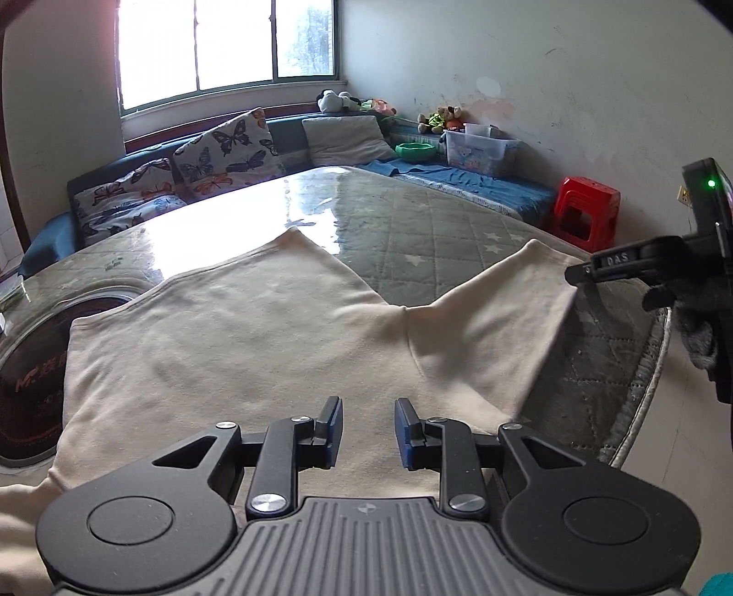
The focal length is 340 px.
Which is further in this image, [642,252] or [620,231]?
[620,231]

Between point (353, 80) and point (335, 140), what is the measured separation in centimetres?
116.0

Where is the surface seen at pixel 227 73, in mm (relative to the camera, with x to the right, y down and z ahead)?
(-1196, -2098, 2110)

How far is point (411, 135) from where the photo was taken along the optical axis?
224.5 cm

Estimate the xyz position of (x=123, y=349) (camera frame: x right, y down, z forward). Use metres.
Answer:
(-0.215, 0.023, 0.240)

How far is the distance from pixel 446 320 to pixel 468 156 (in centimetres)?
199.9

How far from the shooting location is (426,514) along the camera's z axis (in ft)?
0.196

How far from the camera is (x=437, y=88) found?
204.5 cm

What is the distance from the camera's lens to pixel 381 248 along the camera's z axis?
37.4cm

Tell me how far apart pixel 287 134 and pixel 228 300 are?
2.119 m

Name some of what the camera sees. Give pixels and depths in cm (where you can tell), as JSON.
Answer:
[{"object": "round dark cooktop", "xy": [32, 381]}, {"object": "quilted table cover", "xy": [440, 229], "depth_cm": 41.9}]

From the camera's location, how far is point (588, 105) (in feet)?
4.296

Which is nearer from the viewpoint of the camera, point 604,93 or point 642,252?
point 642,252

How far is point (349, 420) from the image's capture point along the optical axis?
186 mm

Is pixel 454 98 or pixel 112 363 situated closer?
pixel 112 363

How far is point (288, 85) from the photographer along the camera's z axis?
7.917 ft

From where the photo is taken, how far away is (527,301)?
27.9 centimetres

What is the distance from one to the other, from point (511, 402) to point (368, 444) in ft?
0.300
